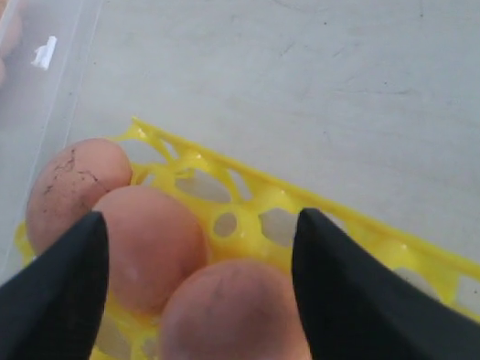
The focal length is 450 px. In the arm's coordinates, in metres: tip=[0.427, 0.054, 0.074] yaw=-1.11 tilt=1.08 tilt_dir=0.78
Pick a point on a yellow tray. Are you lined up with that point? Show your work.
Yellow tray: pixel (384, 243)
Going straight down, the gripper lands at: (241, 272)
Error right in the picture ≈ 0.038 m
Error up in the picture ≈ 0.019 m
Picture right, in the arm's axes = (cos(yaw), sin(yaw)) = (cos(-1.11), sin(-1.11)) = (0.445, -0.896)
Picture up, in the arm's axes = (-sin(yaw), cos(yaw)) = (0.896, 0.445)
Move = error right × picture right + error up × picture up = 0.038 × (0.445, -0.896) + 0.019 × (0.896, 0.445) = (0.034, -0.026) m
Goal = tip + move = (0.427, 0.054) + (0.034, -0.026) = (0.461, 0.028) m
Distance to move = √(0.034² + (-0.026)²) = 0.043 m
Lined up (within 0.02 m)? 0.043 ≥ 0.02, so no
